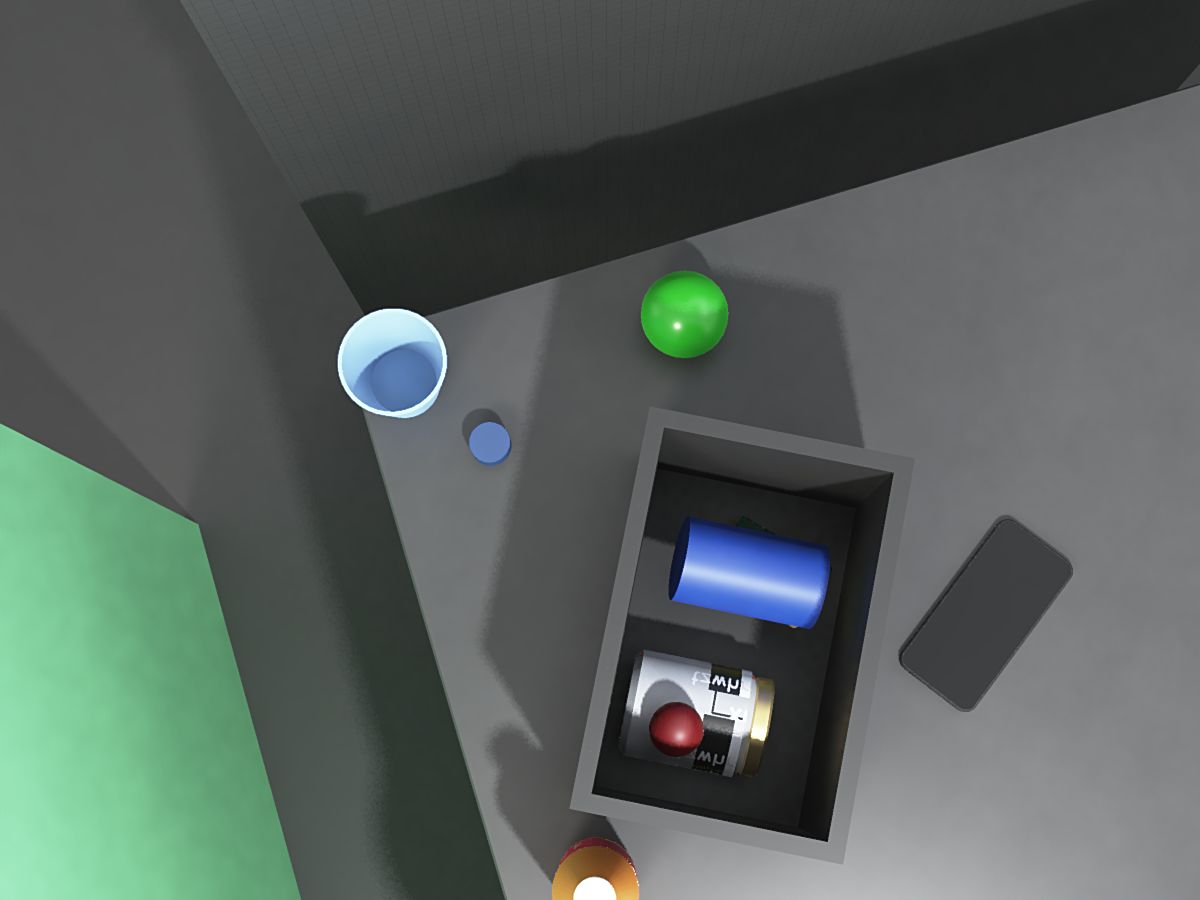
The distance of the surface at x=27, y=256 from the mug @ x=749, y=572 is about 133 centimeters.
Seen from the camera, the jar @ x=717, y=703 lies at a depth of 148 centimeters.
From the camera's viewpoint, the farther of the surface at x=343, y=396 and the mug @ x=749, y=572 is the surface at x=343, y=396.
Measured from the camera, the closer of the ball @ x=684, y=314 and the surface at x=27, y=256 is the ball @ x=684, y=314.
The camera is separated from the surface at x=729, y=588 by 145 centimeters.
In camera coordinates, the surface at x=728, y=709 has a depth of 148 centimeters.
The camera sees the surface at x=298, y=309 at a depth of 239 centimeters.
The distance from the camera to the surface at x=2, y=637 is 142 centimeters.
